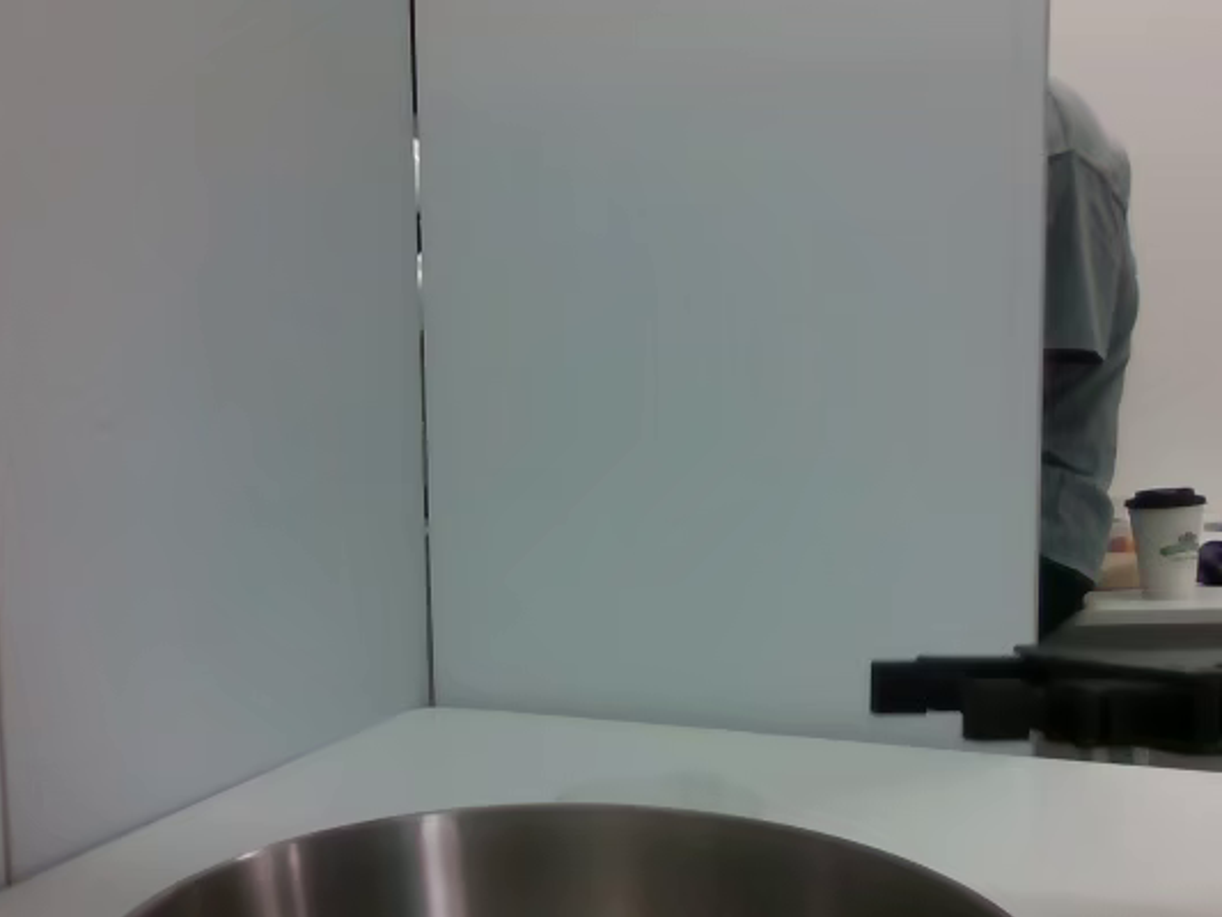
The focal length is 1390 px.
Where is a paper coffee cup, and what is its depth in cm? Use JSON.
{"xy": [1163, 514], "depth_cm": 154.1}
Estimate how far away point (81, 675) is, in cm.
67.7
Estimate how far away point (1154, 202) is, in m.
2.076
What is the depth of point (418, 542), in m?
0.967
